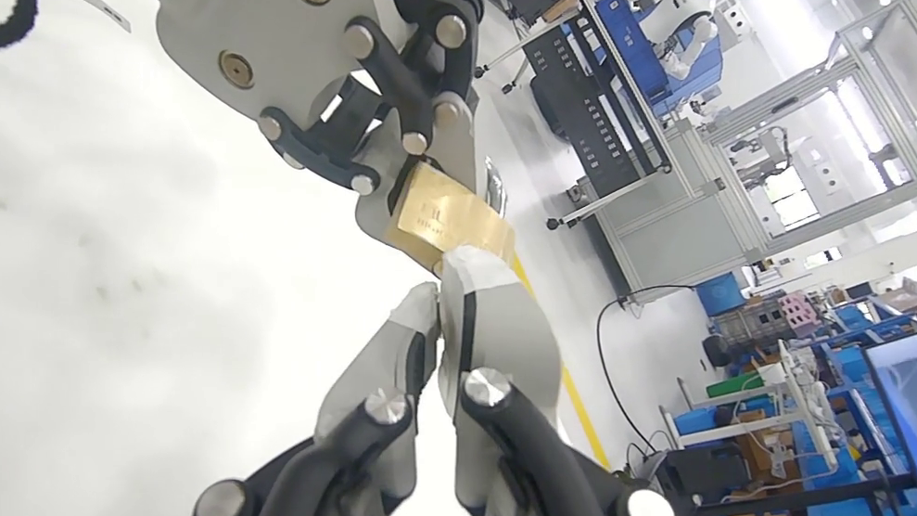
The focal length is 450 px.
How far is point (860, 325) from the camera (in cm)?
456.5
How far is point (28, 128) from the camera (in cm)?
22.4
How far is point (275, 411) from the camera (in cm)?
26.5
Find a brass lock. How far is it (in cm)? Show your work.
Location: (440, 214)
Endpoints: (427, 268), (476, 195)
Apparent span = √((476 − 427)² + (268 − 195)²) = 88 px
Physical span ≈ 3.1 cm
Distance from the camera = focal length × physical span / apparent span = 450 × 3.1 / 88 = 15.9 cm
